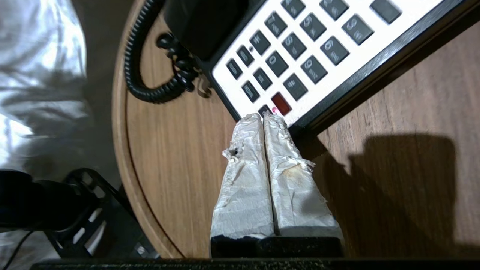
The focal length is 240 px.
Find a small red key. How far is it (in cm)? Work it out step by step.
Location: (281, 104)
Edge pixels: (274, 95), (287, 112)
Size in pixels = √((287 - 274)² + (112 - 95)²) = 21 px
Actual size ≈ 1.5 cm
Distance = focal length · actual size / size in pixels = 240 · 1.5 / 21 = 17.1 cm
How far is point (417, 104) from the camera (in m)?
0.152
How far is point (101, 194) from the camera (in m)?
0.489
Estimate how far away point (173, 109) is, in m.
0.252
